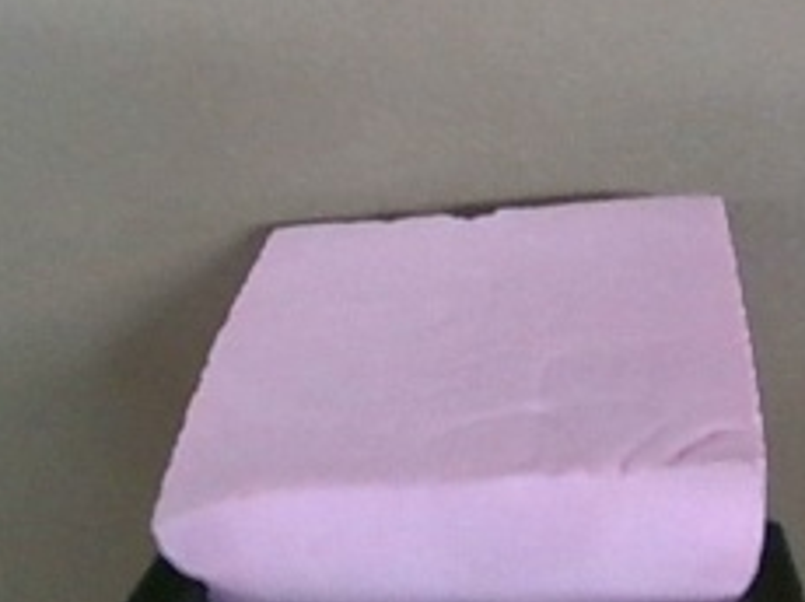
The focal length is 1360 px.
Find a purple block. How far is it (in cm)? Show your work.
Location: (467, 484)
Opposite edges: (189, 573), (759, 545)
Span in the image = √((759 - 189)² + (573 - 545)²) = 571 px
Actual span ≈ 5.9 cm
Depth = focal length · actual span / span in the image = 1360 · 5.9 / 571 = 14.1 cm
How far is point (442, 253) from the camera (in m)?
0.18
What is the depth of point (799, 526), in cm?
22.0
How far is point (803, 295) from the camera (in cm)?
20.9
